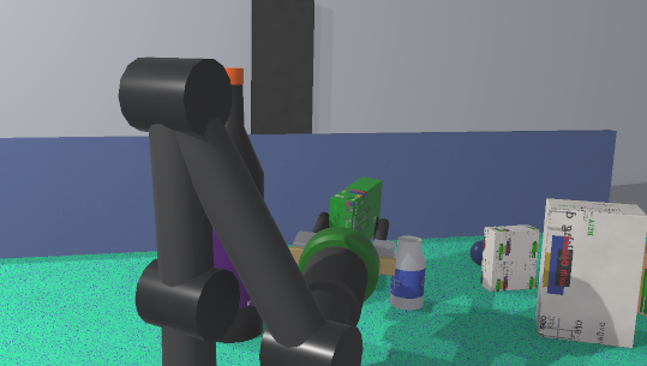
What's the z-distance of the bottle at column 408, row 275 from the camera, in cm? Leave out the unit. -> 85.3
What's nearer the camera in this picture, the box at column 591, row 271 or point column 269, row 285? -> point column 269, row 285
What depth would a depth sensor at the camera report for point column 273, row 364, in cm? Leave out the unit. -> 53.1
Please tell me whether point column 640, row 271 or point column 184, row 282 is farther from the camera. -> point column 640, row 271
Quick check: how far is point column 269, row 285 from point column 640, row 271, in cm? Leave out the unit. -> 45.5
Work out whether point column 153, row 78 or point column 127, row 354 is the more distant one. -> point column 127, row 354
